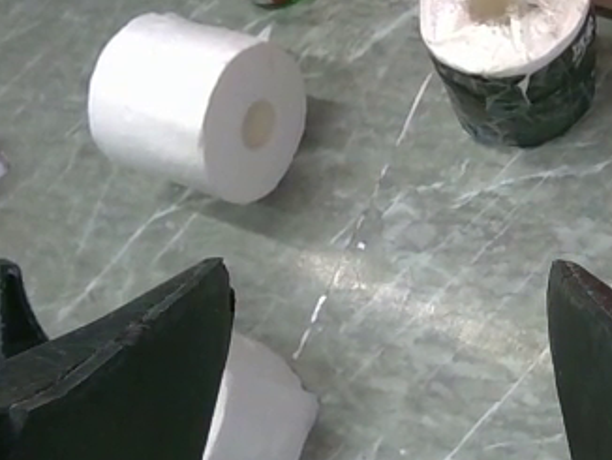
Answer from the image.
**Question:** The gripper's maximum opening is 32cm. Is the white paper-towel roll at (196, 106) narrow enough to go between the fingers? Write 1 for yes and 0 for no.
**Answer:** 1

**Question:** Picture the camera frozen in place: which way must the white paper-towel roll move to reach the horizontal centre of the image?
**Answer:** right

